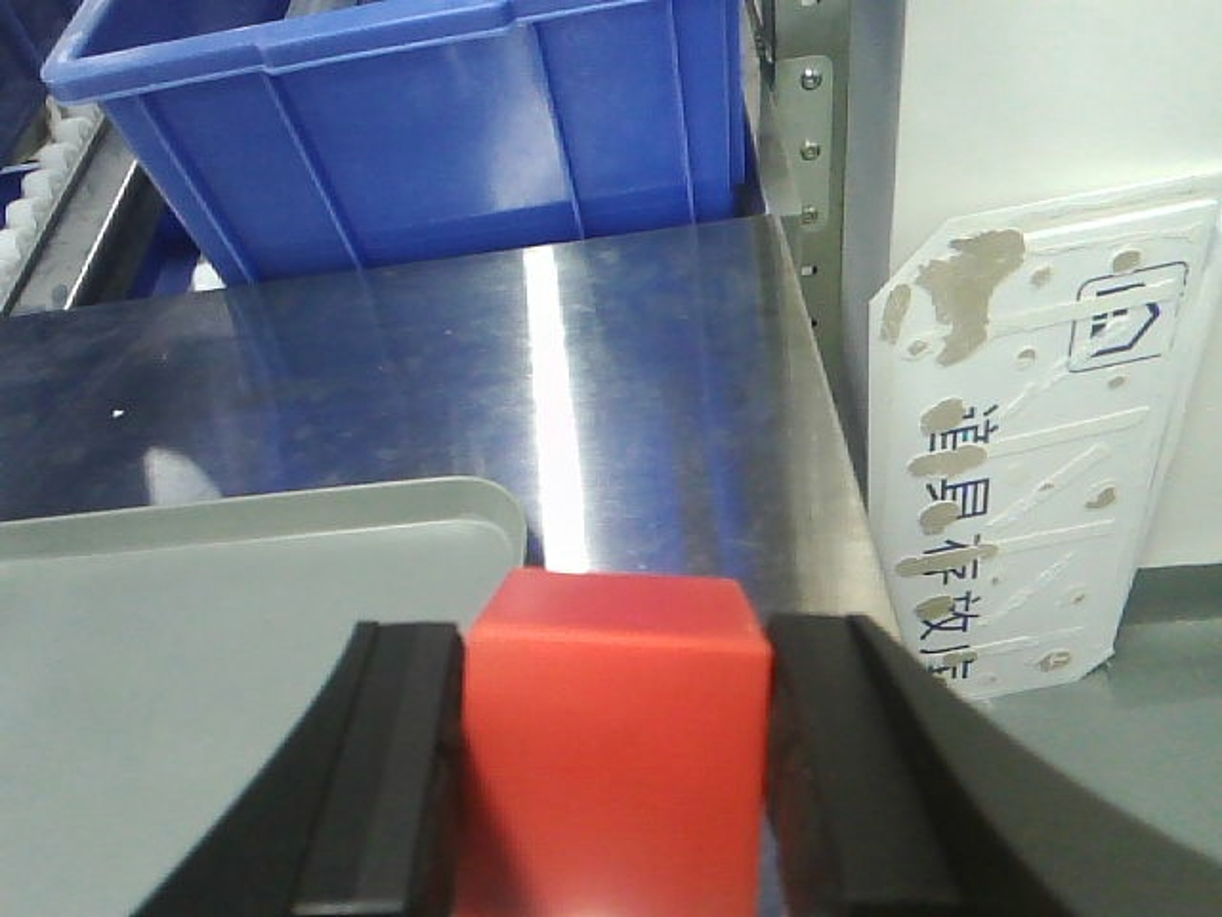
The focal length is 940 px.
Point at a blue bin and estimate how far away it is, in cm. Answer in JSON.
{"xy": [384, 132], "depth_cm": 49.2}
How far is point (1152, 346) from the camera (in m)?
0.873
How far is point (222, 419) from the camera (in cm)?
47.0
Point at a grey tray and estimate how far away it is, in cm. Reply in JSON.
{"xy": [172, 635], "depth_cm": 36.2}
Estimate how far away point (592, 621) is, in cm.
10.5
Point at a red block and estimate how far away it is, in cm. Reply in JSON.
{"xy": [617, 688], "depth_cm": 10.2}
